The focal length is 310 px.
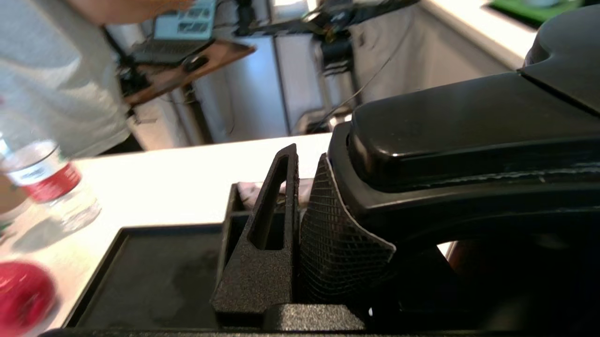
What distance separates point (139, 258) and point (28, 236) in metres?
0.209

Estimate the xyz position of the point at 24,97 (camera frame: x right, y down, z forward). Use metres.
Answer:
(-0.515, -0.143, 0.560)

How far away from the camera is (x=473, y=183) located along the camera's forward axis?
0.060 metres

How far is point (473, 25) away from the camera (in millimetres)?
850

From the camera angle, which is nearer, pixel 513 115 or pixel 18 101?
pixel 513 115

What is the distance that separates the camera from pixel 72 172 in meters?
0.427

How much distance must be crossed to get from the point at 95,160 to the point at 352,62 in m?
1.048

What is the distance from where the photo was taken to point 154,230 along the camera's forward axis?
1.379 ft

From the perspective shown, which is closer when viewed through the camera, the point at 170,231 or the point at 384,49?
the point at 170,231

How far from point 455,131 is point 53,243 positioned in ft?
1.815

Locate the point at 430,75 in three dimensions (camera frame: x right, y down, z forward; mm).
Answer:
(532, -404, 1238)

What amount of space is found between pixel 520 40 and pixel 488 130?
92.3 centimetres

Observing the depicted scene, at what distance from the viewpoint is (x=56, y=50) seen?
551 mm

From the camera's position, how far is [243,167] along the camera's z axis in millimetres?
522

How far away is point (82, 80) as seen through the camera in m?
0.600

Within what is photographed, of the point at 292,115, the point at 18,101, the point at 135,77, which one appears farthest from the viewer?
the point at 292,115

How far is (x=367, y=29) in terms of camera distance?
54.35 inches

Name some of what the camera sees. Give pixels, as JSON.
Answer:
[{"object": "water bottle", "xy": [47, 182]}]
